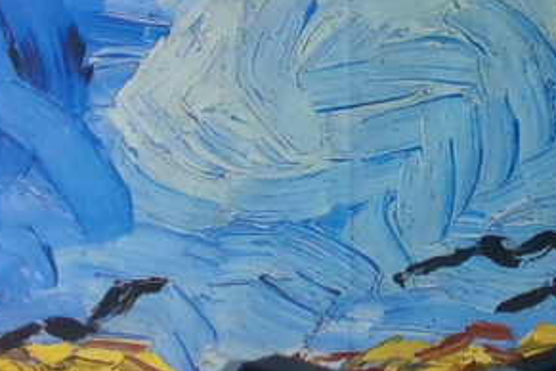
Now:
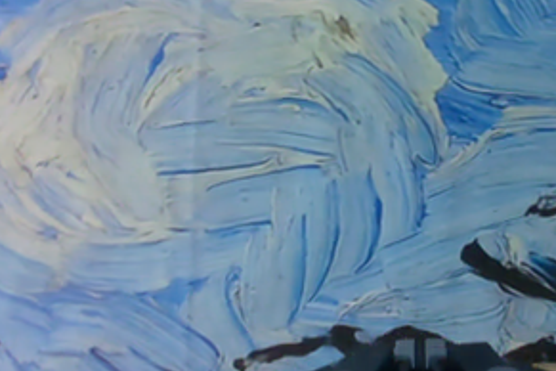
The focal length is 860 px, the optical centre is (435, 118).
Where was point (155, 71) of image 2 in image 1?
[310, 20]
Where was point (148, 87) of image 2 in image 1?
[303, 34]
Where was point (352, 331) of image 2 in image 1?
[499, 240]
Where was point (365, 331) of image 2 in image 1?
[511, 239]
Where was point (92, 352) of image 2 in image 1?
[261, 279]
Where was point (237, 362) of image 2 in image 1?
[397, 276]
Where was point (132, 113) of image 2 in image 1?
[289, 59]
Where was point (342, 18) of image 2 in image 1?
out of view
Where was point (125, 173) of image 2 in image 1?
[284, 113]
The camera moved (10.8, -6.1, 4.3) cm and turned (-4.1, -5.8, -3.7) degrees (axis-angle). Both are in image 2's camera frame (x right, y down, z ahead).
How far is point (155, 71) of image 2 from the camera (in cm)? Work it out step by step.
In image 1: (310, 20)
Lens distortion: small
With the camera's turn undone = (310, 20) rotated by (4.1, 5.8, 3.7) degrees = (406, -47)
Shift in x = 406 − 155 = 251 px
Pixels from centre = 406 − 435 = -29 px
Depth = (focal length × move right − pixels from centre × move ahead) / shift = (860 × 10.8 − (-29) × 4.3) / 251 = (9288 − (-124.7)) / 251 = 9412.7 / 251 = 37.5 cm
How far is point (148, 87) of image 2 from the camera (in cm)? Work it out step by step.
In image 1: (303, 34)
Lens distortion: small
With the camera's turn undone = (303, 34) rotated by (4.1, 5.8, 3.7) degrees = (398, -33)
Shift in x = 398 − 148 = 250 px
Pixels from centre = 398 − 435 = -37 px
Depth = (focal length × move right − pixels from centre × move ahead) / shift = (860 × 10.8 − (-37) × 4.3) / 250 = (9288 − (-159.1)) / 250 = 9447.1 / 250 = 37.8 cm
